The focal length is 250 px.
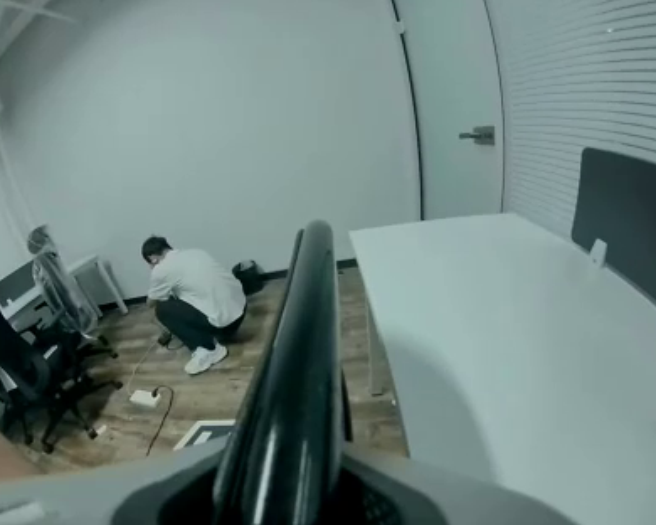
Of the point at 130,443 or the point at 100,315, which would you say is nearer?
the point at 130,443

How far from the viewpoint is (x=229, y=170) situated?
1.899 m

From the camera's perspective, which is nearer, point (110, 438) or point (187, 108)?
point (110, 438)

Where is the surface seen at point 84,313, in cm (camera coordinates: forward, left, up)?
(141.0, 187.1, -31.9)

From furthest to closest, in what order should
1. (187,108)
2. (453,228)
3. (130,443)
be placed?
1. (187,108)
2. (130,443)
3. (453,228)

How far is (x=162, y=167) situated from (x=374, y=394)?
7.452 ft

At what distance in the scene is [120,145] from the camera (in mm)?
1729

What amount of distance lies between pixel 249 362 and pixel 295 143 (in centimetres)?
156.3

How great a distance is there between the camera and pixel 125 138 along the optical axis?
171.4cm

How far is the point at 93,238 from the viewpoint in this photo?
200.2 centimetres

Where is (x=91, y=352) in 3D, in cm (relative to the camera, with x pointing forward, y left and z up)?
(148.7, 197.3, -68.1)

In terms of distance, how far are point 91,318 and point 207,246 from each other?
3.860 feet

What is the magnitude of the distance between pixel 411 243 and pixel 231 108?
176.7cm

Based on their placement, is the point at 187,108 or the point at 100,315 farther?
the point at 100,315

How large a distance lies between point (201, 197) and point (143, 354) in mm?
1357

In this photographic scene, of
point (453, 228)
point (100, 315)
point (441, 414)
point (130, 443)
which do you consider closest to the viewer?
point (441, 414)

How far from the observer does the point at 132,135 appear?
1713 mm

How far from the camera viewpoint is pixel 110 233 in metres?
2.000

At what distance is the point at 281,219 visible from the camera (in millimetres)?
2073

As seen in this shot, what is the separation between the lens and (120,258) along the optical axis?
210.6cm

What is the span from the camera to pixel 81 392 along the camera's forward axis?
1.063 m

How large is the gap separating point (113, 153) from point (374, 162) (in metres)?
2.194

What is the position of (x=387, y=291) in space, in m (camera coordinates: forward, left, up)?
(0.495, -0.117, -0.055)
